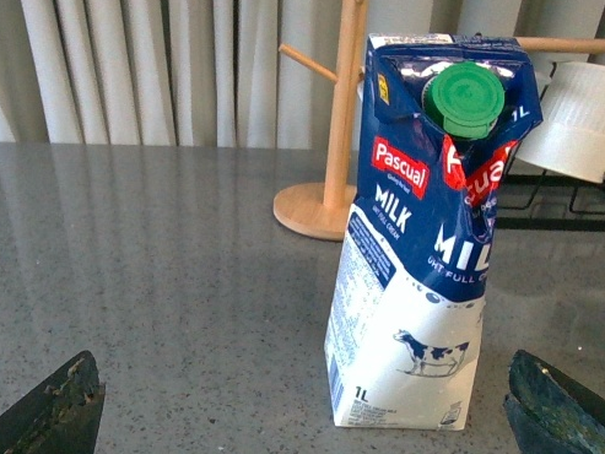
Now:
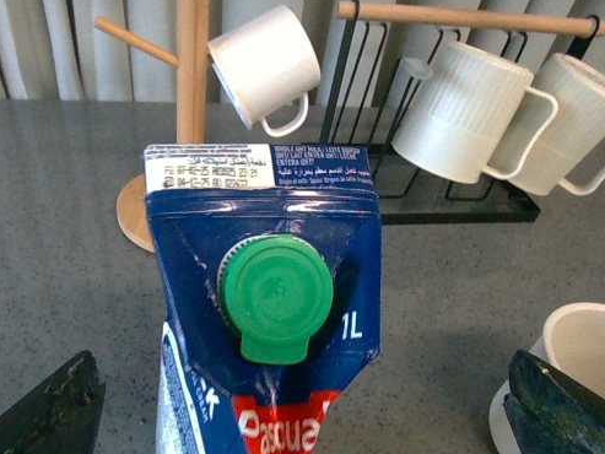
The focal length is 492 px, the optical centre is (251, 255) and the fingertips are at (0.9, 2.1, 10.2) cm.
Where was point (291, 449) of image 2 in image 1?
[481, 191]
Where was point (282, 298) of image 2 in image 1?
[470, 97]
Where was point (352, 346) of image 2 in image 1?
[522, 120]
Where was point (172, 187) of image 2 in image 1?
[391, 44]
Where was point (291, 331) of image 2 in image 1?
[477, 118]
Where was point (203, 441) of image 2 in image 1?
[395, 251]
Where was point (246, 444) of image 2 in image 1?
[452, 176]
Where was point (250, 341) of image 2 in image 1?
[450, 122]
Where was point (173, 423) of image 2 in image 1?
[363, 265]
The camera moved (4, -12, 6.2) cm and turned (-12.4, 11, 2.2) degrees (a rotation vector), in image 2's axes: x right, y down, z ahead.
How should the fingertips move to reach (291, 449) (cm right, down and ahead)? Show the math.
Same point in image 1: (481, 191)
Lens distortion: small
With the camera's turn undone = (481, 191) rotated by (12.4, -11, -2.2) degrees = (378, 79)
Parallax in y = 79 − 449 = -370 px
Pixels from centre = 79 − 255 = -176 px
Depth = (focal length × move down − pixels from centre × move ahead) ÷ parallax = (492 × (-12) − (-176) × 6.2) ÷ (-370) = (-5904 − (-1091.2)) ÷ (-370) = -4812.8 ÷ (-370) = 13.0 cm
Right of the camera = (x − centre x) × depth ÷ focal length = (291 − 251) × 13.0 ÷ 492 = 1.1 cm
Down from the camera = (y − centre y) × depth ÷ focal length = (449 − 255) × 13.0 ÷ 492 = 5.1 cm
Offset = (right, down, depth) − fingertips = (1.1, 5.1, 13.0) − (0.9, 2.1, 10.2) = (0.2, 3.0, 2.8) cm
Between the fingers? no
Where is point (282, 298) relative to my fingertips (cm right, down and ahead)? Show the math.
Same point in image 1: (470, 97)
Lens distortion: small
With the camera's turn undone = (470, 97) rotated by (12.4, -11, -2.2) degrees = (371, -23)
Parallax in y = -23 − 298 = -321 px
Pixels from centre = -23 − 255 = -278 px
Depth = (focal length × move down − pixels from centre × move ahead) ÷ parallax = (492 × (-12) − (-278) × 6.2) ÷ (-321) = (-5904 − (-1723.6)) ÷ (-321) = -4180.4 ÷ (-321) = 13.0 cm
Right of the camera = (x − centre x) × depth ÷ focal length = (282 − 251) × 13.0 ÷ 492 = 0.8 cm
Down from the camera = (y − centre y) × depth ÷ focal length = (298 − 255) × 13.0 ÷ 492 = 1.1 cm
Offset = (right, down, depth) − fingertips = (0.8, 1.1, 13.0) − (0.9, 2.1, 10.2) = (-0.1, -1.0, 2.8) cm
Between the fingers? no
